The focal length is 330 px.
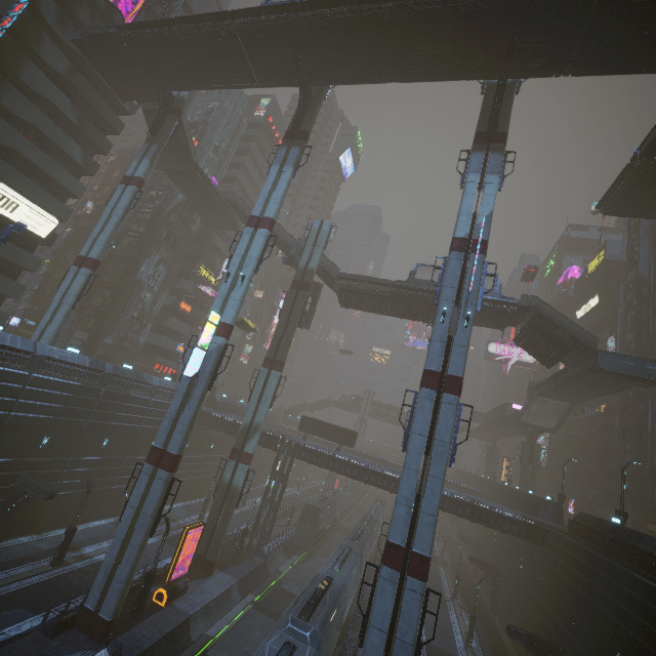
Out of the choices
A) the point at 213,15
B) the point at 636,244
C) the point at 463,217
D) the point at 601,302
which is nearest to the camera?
the point at 463,217

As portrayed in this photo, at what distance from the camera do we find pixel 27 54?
1166 inches

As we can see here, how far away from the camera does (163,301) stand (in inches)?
1924

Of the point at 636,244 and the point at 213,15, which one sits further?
the point at 636,244

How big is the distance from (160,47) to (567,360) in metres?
47.0

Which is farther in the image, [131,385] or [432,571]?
[432,571]

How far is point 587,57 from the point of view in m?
21.2

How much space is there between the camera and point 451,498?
1243 inches

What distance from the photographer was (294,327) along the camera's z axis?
34.0m

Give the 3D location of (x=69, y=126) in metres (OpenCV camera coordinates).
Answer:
(-26.58, -20.69, 33.69)

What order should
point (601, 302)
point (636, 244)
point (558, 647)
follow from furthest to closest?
point (601, 302) > point (636, 244) > point (558, 647)

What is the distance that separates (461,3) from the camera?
20641 mm

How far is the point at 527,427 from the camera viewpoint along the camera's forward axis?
50875 mm

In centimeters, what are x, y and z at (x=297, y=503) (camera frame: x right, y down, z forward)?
(-507, 2948, 5500)

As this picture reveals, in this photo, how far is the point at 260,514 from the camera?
3534 centimetres

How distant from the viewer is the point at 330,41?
2469 centimetres

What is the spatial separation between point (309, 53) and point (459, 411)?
94.6ft

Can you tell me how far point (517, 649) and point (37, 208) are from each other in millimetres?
61709

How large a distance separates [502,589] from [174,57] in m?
64.8

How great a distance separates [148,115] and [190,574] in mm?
46659

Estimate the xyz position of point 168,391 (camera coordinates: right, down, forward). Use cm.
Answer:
(-1801, 712, 3706)

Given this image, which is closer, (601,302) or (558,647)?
(558,647)

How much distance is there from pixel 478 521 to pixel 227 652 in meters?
23.0
